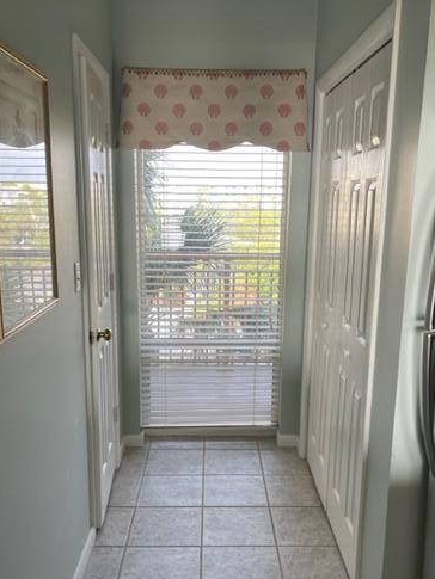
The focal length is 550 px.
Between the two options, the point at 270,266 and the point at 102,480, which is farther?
the point at 270,266

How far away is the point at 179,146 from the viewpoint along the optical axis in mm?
3146

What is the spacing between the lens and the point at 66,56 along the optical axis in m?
2.03

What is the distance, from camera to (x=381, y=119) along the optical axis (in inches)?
75.4

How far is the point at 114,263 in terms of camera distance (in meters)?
3.04

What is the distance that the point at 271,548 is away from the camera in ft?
7.90

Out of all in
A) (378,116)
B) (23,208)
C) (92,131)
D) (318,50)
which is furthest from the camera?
(318,50)

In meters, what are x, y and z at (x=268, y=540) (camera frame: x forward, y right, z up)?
(2.47, 0.23, -1.15)

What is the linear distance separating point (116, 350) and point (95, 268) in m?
0.80

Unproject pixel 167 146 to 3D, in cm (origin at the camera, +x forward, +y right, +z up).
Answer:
(304, -27, 77)

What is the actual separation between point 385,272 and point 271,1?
1.91m

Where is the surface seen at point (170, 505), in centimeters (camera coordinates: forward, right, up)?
(275, -24, -110)

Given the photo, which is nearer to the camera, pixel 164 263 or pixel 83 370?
pixel 83 370

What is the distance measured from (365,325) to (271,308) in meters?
1.32

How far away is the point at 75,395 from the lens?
2.16 meters

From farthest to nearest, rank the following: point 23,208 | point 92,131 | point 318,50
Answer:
point 318,50
point 92,131
point 23,208

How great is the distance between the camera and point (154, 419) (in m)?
3.47

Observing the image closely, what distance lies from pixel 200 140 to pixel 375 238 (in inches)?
56.4

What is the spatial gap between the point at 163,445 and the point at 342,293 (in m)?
1.63

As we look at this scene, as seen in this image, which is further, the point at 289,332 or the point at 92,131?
the point at 289,332

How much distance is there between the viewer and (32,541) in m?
1.61

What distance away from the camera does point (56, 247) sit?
1.86 metres

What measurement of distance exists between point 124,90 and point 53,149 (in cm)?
132
